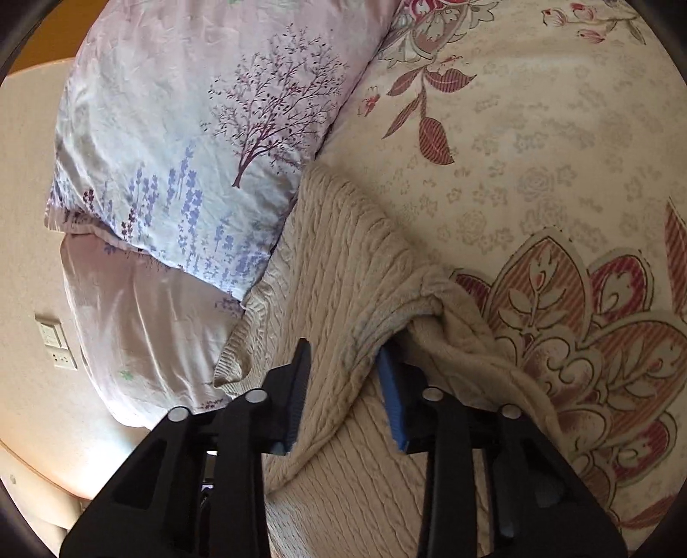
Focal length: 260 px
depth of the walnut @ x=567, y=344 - walnut not visible
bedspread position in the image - x=537, y=142
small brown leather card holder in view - no
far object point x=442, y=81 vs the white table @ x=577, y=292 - not found
